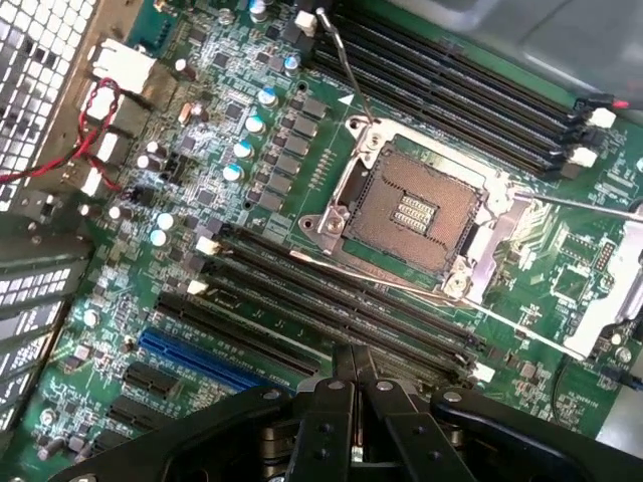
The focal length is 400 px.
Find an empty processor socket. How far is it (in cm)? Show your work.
Position in the image: (412, 207)
Edge pixels: (362, 188), (464, 239)
Size in the image = √((464 − 362)² + (239 − 188)²) = 114 px
Actual size ≈ 5.9 cm
Distance from the camera = focal length × actual size / size in the image = 400 × 5.9 / 114 = 20.7 cm
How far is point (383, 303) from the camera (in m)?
0.203
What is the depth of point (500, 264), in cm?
20.6
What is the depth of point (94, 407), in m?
0.210
